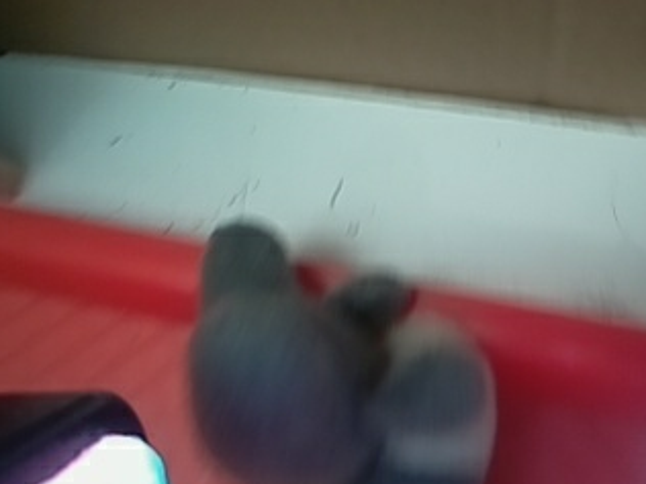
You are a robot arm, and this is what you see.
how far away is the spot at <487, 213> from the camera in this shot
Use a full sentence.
Measured from the camera, the spot at <487, 213> is 156 millimeters away.

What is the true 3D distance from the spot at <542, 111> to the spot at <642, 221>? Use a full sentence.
The spot at <542, 111> and the spot at <642, 221> are 34 millimeters apart.

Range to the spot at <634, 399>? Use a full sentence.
From the viewpoint of this photo, the spot at <634, 399> is 129 millimeters away.

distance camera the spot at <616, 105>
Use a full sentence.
The camera's distance to the spot at <616, 105> comes out to 141 millimeters.

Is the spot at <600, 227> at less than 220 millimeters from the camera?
Yes

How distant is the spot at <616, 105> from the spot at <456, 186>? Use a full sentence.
The real-world distance between the spot at <456, 186> and the spot at <616, 105> is approximately 41 millimeters.

